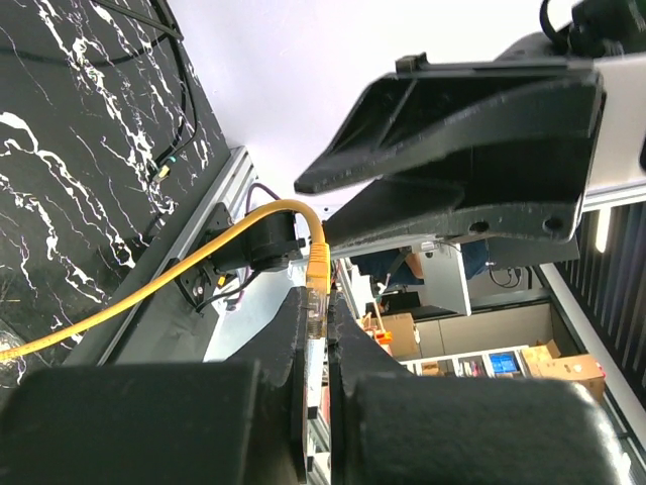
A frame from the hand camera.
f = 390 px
What's the 3D distance the point at 6,228 to the point at 447,46? Roughly is fine. Tell me briefly.
Straight line: 68 centimeters.
How much distance lies between the point at 501,325 and the point at 611,172, point to point? Roughly is fine. Tell me briefly.
About 454 centimeters.
Range to the point at 401,227? Roughly is fine. Tell me briefly.
18 centimeters, roughly.
Estimate depth: the point at 6,228. Roughly is fine. Tell me briefly.
I'd estimate 30 centimeters.
Tell me how far it is between the point at 186,114 and the point at 401,227. Roughly is fine. Tell me briefly.
Looks like 54 centimeters.
what's the gap in depth from the point at 611,172 to the point at 447,46
Roughly is fine. Tell me briefly.
Depth difference is 50 centimeters.
Depth-wise, how much farther is the point at 501,325 than the point at 186,114? Roughly is fine. Tell me briefly.
By about 364 centimeters.
Tell me if the point at 286,93 is nearer to the camera than 100 centimeters. (Y/N)
Y.
